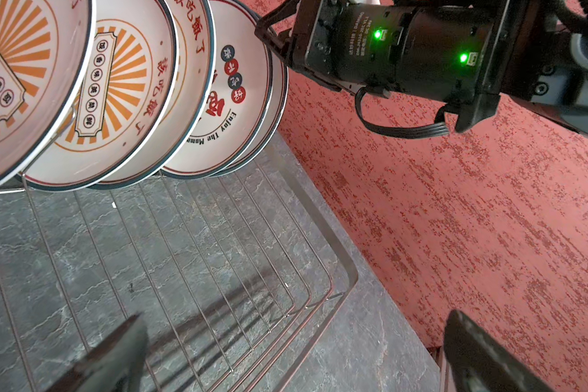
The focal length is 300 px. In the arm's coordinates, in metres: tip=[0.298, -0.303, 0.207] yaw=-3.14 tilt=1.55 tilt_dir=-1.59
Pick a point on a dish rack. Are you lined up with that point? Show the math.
Dish rack: at (10, 277)
Where the gripper would land, going straight down: below the image
Offset right in the image: about -0.096 m
Offset up in the image: about 0.094 m
Image right, in the arm's axes = (cos(yaw), sin(yaw)) = (cos(-3.14), sin(-3.14)) = (-1.000, -0.002)
Image up, in the arm's axes = (-sin(yaw), cos(yaw)) = (0.002, -1.000)
Move = offset right * image right + offset up * image up = -0.096 * (-1.000, -0.002) + 0.094 * (0.002, -1.000) = (0.096, -0.094) m
Target = tip + move = (0.298, -0.303) + (0.096, -0.094) = (0.394, -0.397) m
Length of the move = sqrt(0.096^2 + (-0.094)^2) = 0.134 m
Lined up (within 0.02 m)? 0.134 >= 0.02, so no
